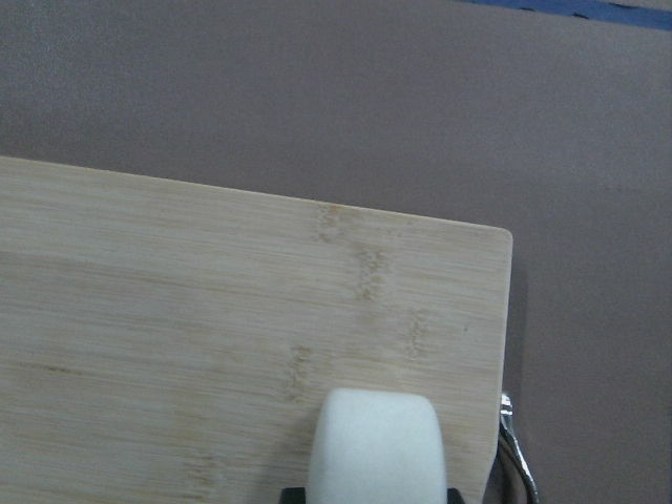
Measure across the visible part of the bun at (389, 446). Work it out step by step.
True span ≈ 3.8 cm
Edges: (313, 446), (443, 446)
Span in the image = 443 - 313 = 130 px
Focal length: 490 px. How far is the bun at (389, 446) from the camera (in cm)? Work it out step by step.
Depth = focal length · true span / span in the image = 490 · 3.8 / 130 = 14.3 cm
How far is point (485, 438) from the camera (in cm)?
16.8
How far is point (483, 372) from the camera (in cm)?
17.2
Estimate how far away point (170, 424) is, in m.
0.166
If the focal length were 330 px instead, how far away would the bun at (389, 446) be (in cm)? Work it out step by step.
Depth = focal length · true span / span in the image = 330 · 3.8 / 130 = 9.6 cm
